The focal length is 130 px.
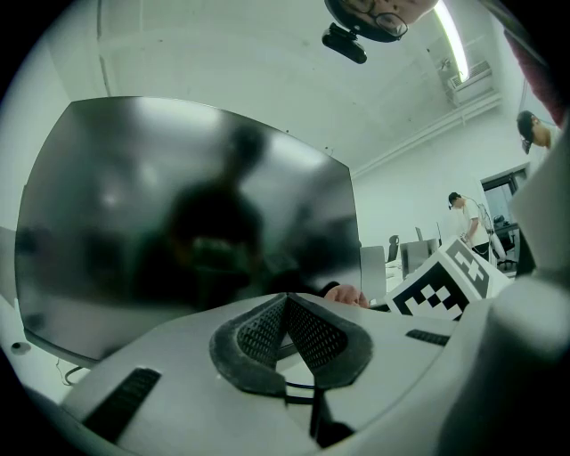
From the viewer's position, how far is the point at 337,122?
2.112 m

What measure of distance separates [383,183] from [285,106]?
2.539m

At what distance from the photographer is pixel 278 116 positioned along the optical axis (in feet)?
6.664

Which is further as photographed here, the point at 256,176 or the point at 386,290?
the point at 386,290

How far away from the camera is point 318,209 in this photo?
23.7cm

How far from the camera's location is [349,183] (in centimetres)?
30.3

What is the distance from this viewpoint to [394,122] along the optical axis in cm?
181.1

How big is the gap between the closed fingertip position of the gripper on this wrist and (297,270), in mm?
94

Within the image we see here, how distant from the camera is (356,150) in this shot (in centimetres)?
275.7

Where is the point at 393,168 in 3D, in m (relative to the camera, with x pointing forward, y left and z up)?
(2.320, -2.334, 1.278)

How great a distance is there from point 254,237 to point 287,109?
271.3cm

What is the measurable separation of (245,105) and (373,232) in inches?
140.04

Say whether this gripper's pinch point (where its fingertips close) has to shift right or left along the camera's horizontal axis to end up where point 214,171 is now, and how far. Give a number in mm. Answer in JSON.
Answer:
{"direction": "left", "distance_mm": 99}

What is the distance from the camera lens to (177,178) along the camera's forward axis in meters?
0.127

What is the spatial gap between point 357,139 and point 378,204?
151.8 centimetres

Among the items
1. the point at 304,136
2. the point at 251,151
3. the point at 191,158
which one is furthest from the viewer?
the point at 304,136

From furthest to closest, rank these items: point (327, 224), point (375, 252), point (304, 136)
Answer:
1. point (304, 136)
2. point (375, 252)
3. point (327, 224)

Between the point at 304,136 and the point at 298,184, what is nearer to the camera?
the point at 298,184

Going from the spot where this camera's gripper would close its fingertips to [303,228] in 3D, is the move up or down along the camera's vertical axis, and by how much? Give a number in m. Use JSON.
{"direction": "up", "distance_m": 0.052}

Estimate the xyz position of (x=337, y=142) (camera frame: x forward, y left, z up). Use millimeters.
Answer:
(2577, -1138, 1898)

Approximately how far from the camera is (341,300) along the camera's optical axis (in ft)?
0.650

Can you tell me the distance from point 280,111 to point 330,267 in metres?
2.735

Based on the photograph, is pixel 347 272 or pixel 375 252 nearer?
pixel 347 272

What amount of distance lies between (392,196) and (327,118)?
2044mm

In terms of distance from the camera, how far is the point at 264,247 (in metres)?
0.179

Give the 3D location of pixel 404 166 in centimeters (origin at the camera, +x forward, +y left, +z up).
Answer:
(210.0, -247.4, 127.8)

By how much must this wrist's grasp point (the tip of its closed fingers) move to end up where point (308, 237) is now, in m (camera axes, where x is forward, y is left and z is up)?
(0.109, -0.030, 0.037)
